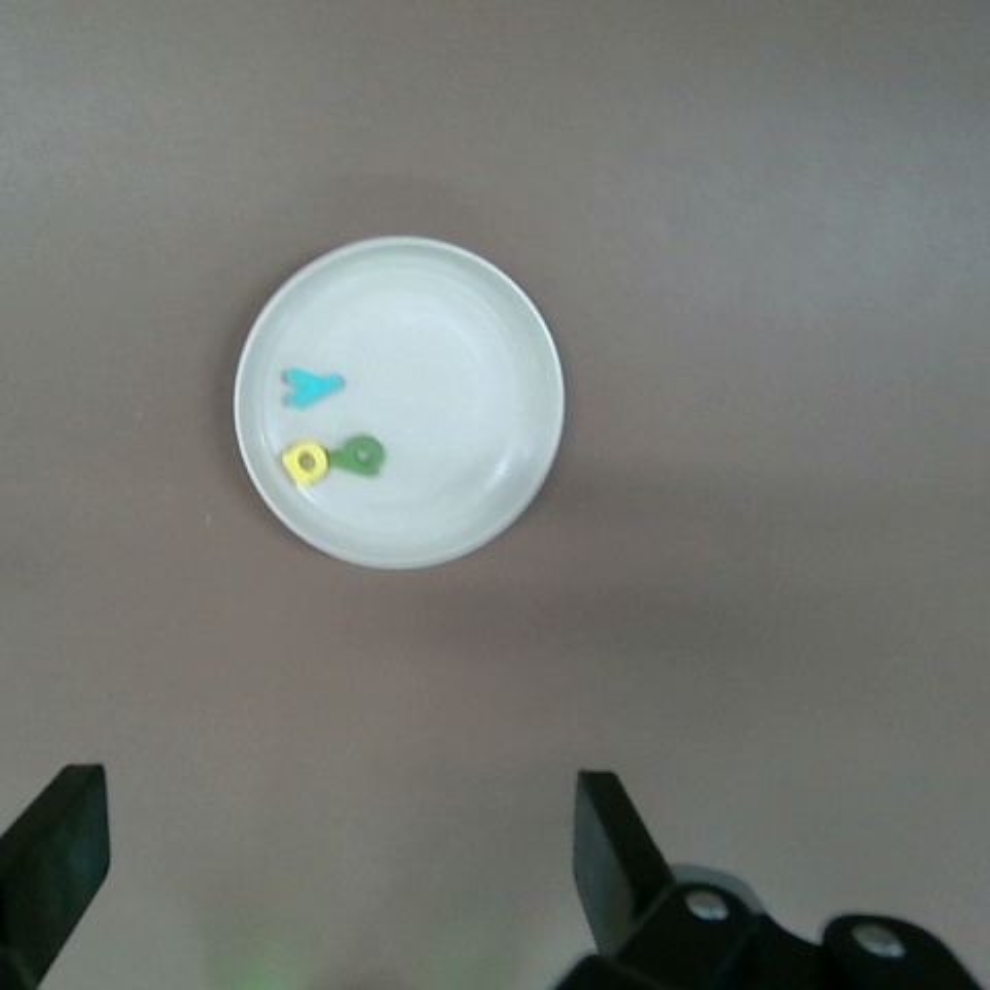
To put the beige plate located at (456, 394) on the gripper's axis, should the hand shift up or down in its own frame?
up

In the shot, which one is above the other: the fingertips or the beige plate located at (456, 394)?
the beige plate located at (456, 394)

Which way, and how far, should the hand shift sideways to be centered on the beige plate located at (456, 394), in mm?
49 mm to the right

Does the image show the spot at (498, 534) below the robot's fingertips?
no

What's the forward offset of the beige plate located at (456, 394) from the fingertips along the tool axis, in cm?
34.7 cm

